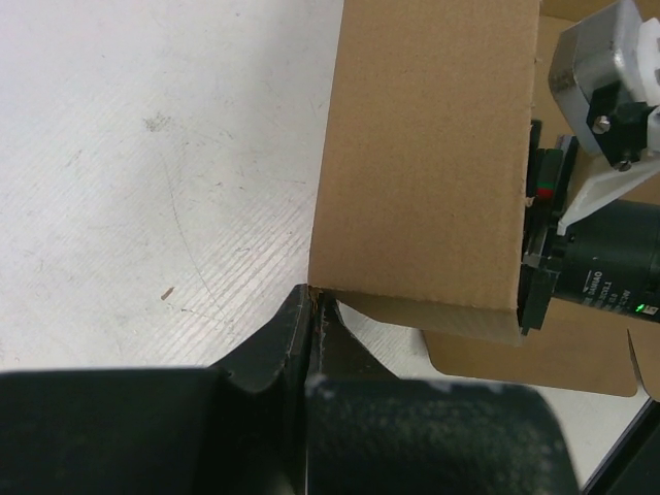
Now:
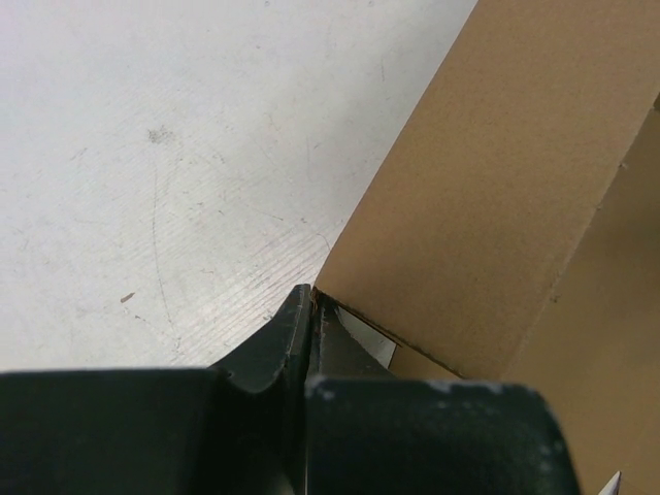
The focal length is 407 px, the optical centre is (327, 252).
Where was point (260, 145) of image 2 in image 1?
[265, 114]
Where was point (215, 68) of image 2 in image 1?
[198, 43]
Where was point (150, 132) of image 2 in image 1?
[146, 121]
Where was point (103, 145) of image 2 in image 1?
[99, 144]
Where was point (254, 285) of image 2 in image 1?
[292, 251]
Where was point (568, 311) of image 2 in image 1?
hidden
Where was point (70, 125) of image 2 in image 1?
[55, 129]
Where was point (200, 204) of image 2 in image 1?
[219, 184]
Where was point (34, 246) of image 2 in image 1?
[52, 265]
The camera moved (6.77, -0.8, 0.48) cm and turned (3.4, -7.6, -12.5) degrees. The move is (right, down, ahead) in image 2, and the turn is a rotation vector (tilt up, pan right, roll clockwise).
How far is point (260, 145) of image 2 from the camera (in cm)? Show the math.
Same point in image 1: (265, 114)
Lens distortion: small
Corrected for the turn = (265, 114) rotated by (-3.4, 7.6, 12.5) degrees = (348, 137)
Disparity in x = 348 − 260 = 88 px
Pixels from centre = 348 − 327 = 21 px
Depth = (focal length × move right − pixels from centre × move ahead) ÷ disparity = (407 × 6.77 − 21 × 0.48) ÷ 88 = (2755.39 − 10.08) ÷ 88 = 2745.31 ÷ 88 = 31.2 cm
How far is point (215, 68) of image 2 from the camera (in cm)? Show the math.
Same point in image 1: (198, 43)
Lens distortion: small
Corrected for the turn = (198, 43) rotated by (-3.4, 7.6, 12.5) degrees = (300, 61)
Disparity in x = 300 − 215 = 85 px
Pixels from centre = 300 − 327 = -27 px
Depth = (focal length × move right − pixels from centre × move ahead) ÷ disparity = (407 × 6.77 − (-27) × 0.48) ÷ 85 = (2755.39 − (-12.96)) ÷ 85 = 2768.35 ÷ 85 = 32.6 cm
